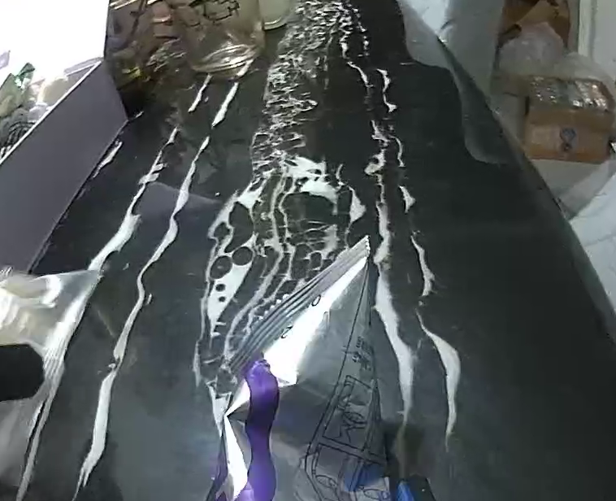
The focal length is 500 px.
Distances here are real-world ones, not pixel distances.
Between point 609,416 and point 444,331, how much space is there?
6.2cm

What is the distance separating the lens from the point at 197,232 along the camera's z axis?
9.28 inches

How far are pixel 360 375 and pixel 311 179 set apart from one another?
0.16 meters

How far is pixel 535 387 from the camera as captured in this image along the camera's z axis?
0.457 feet

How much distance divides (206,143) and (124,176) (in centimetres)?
5.6

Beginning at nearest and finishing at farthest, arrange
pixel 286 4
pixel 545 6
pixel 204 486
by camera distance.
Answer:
pixel 204 486, pixel 286 4, pixel 545 6

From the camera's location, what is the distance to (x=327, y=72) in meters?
0.37

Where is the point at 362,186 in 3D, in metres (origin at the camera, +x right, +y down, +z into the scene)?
(0.026, -0.031, 0.239)

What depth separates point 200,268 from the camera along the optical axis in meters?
0.21

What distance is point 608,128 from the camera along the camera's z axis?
1.41m

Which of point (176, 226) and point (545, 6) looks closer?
point (176, 226)

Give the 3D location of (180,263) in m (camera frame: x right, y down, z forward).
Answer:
(-0.057, 0.004, 0.220)

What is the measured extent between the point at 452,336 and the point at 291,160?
14.6cm

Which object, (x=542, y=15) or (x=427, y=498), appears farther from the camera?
(x=542, y=15)

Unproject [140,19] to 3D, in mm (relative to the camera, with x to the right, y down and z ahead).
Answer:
(-160, -232, 434)

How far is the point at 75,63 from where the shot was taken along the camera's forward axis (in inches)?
13.92

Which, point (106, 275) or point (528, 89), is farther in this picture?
point (528, 89)

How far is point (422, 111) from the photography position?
0.969 feet

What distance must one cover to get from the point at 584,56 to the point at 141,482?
2.07m

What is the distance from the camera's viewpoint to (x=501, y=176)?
22.9 cm

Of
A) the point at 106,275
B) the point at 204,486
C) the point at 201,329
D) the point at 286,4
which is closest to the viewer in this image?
the point at 204,486

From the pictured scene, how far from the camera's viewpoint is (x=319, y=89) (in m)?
0.35

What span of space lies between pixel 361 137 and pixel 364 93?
6.7 cm
